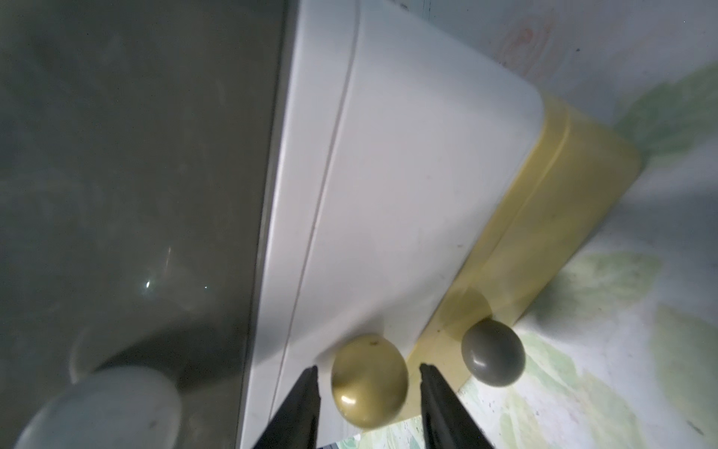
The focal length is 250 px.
1. Is the grey knob at [492, 348] narrow enough to fit between fingers that open to 6cm?
yes
2. in the frame, does the yellow knob at [370, 375] sit left or right of the grey knob at [492, 348]?
left
3. Suppose the fingers open to 5cm. Is the yellow knob at [370, 375] too wide to slip between them?
no
